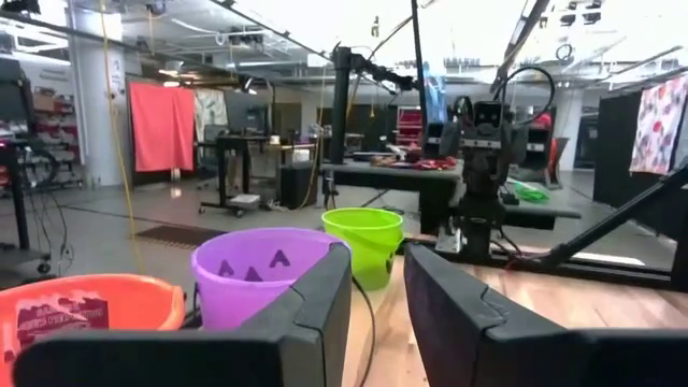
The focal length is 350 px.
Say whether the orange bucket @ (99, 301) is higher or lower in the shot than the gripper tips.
lower
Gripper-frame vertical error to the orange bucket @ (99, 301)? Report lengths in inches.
down 4.6 inches
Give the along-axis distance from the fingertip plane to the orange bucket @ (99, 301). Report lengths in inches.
about 5.2 inches
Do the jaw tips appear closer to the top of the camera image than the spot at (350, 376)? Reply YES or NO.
YES
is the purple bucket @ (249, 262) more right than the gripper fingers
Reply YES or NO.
NO
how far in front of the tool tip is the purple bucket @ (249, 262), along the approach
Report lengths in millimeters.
about 306 millimeters
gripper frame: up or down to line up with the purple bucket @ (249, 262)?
down
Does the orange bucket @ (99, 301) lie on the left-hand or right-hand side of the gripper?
left
